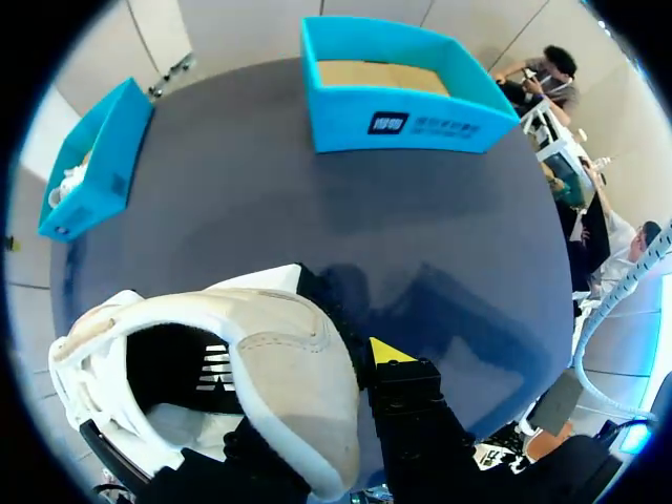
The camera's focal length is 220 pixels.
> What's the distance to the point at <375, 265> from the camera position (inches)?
Depth: 12.6in.
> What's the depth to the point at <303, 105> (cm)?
It's about 34.4cm away.
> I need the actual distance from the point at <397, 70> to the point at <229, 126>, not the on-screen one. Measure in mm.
Around 416mm, point to point.
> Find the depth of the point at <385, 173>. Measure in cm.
Maybe 34.6cm.
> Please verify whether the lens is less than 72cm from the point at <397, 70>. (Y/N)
Y.
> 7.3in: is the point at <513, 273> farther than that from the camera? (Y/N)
Y.
